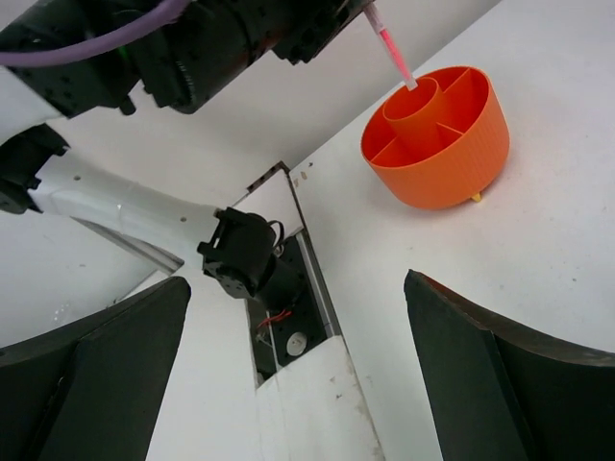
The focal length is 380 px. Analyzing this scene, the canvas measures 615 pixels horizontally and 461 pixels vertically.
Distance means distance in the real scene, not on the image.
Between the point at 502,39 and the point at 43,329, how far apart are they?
44.19 inches

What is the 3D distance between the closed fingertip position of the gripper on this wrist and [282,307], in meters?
0.359

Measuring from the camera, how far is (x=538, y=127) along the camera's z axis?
41.9cm

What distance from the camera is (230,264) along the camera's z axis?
40.5 centimetres

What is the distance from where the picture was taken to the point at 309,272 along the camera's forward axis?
51.6 centimetres

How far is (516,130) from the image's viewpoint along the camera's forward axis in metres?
0.437

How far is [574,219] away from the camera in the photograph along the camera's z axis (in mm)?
339

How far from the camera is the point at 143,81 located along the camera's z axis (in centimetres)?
22.3

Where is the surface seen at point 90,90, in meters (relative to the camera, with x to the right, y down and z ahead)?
(-0.130, -0.085, 0.224)

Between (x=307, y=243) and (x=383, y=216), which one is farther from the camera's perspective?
(x=307, y=243)

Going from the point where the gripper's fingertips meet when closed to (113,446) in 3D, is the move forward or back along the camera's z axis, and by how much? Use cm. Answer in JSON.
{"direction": "back", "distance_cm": 5.6}

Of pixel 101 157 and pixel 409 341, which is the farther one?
pixel 101 157

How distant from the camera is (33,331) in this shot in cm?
91.1

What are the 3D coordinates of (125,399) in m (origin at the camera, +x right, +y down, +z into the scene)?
(-0.048, 0.044, 0.099)

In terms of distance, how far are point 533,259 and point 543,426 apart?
0.325 meters

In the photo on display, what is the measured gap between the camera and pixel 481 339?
0.084 metres

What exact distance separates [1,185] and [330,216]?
15.17 inches

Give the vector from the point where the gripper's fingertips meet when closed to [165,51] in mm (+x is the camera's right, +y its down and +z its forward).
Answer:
(-72, -117, 52)

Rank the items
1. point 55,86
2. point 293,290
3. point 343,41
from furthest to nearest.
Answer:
point 343,41
point 293,290
point 55,86

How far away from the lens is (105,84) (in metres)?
0.219

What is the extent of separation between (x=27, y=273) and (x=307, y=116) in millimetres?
686

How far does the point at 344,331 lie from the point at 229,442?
0.189 metres

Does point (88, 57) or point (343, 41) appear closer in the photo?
point (88, 57)

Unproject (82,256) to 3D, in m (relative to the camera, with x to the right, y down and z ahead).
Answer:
(-0.489, 0.051, 0.812)

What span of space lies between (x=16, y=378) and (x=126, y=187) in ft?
1.258

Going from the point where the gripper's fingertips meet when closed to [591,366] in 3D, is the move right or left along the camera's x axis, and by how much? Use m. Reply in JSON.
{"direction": "right", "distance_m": 0.048}

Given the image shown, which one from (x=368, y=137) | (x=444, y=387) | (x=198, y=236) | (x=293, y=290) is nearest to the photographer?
(x=444, y=387)
